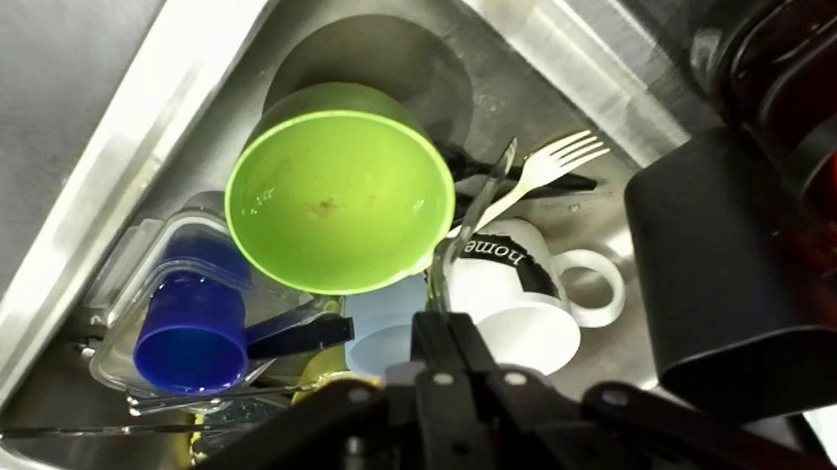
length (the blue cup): 0.121 m
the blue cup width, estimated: 0.069 m
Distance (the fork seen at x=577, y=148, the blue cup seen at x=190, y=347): 0.323 m
